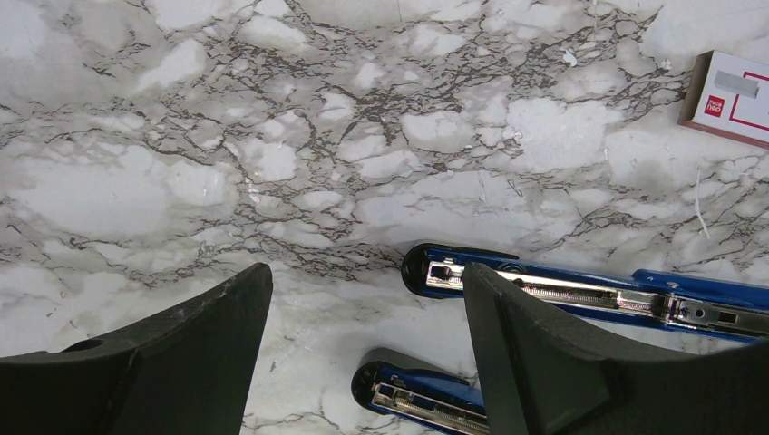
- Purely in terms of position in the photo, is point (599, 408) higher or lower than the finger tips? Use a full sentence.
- Point (599, 408) is lower in the photo.
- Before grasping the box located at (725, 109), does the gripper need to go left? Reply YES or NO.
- NO
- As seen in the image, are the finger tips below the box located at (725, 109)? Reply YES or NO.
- YES.
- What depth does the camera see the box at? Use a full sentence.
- From the viewpoint of this photo, the box is 0.211 m away.
